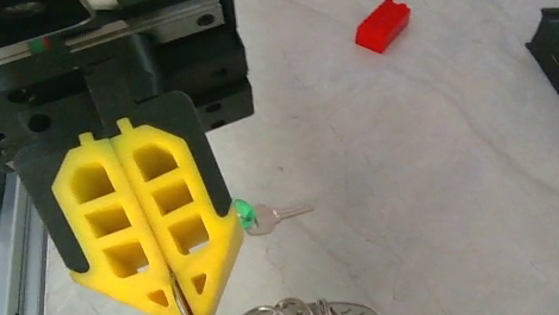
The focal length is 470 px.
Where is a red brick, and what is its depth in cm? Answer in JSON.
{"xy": [383, 23], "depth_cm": 47.1}
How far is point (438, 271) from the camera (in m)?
0.332
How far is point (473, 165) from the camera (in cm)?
39.2
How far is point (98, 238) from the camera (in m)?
0.133
